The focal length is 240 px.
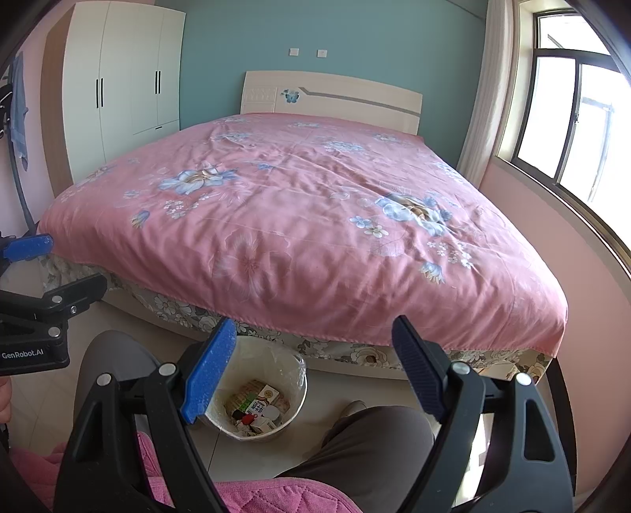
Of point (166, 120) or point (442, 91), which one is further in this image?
point (166, 120)

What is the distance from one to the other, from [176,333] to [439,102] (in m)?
2.735

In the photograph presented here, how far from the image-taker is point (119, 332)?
1.049 feet

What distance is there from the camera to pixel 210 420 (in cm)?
36.1

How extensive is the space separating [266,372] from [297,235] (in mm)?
418

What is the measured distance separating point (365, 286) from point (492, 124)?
2.094 metres

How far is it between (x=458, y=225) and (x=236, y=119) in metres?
1.860

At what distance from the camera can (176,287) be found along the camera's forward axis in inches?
17.21

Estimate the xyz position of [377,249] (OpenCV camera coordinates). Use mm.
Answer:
(117, -16, 429)

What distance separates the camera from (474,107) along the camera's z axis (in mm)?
1562

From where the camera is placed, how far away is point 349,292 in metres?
0.401

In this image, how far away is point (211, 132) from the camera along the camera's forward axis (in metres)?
1.241

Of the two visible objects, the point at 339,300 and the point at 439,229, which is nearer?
the point at 339,300

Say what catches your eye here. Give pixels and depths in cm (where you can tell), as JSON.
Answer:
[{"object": "bin", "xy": [294, 365], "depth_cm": 49.8}, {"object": "window", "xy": [572, 118]}]

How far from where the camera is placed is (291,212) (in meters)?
0.496

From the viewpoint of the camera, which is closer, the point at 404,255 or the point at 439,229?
the point at 404,255

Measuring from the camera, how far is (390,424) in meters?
0.269

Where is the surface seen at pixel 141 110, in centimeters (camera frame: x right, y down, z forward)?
(-169.1, -146.2, 160.2)
